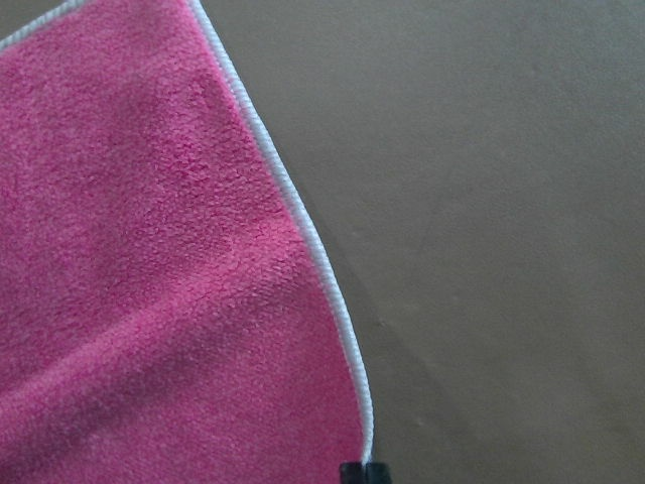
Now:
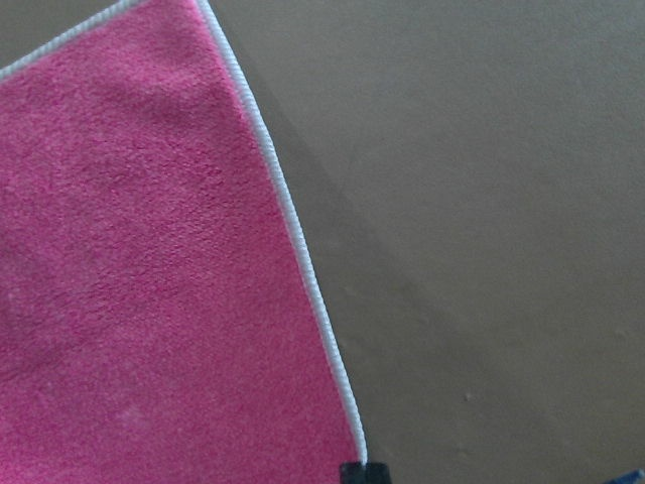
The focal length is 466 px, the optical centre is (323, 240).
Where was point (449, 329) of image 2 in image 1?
[545, 409]
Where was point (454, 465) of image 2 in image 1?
out of view
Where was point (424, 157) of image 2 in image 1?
[518, 212]
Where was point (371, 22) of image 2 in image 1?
[459, 59]
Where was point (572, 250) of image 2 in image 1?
out of view
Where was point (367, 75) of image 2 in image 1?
[453, 116]
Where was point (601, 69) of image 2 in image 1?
out of view
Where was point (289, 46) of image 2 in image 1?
[365, 82]
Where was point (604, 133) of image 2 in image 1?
out of view
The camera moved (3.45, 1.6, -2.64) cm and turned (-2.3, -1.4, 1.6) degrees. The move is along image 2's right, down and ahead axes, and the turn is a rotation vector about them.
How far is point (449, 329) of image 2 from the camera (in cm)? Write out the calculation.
Same point in image 1: (545, 409)
Lens distortion: small
Corrected for the turn = (545, 409) rotated by (2.3, 1.4, -1.6) degrees = (560, 384)
Shift in x = 560 - 449 = 111 px
Pixels from centre = 560 - 323 = 237 px
Depth = (focal length × move right - pixels from centre × move ahead) / shift = (466 × 3.45 - 237 × (-2.64)) / 111 = (1607.7 - (-625.68)) / 111 = 2233.38 / 111 = 20.1 cm
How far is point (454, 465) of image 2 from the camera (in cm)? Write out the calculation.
Same point in image 1: out of view, so can't triangulate
Depth by eye ≈ 20.2 cm
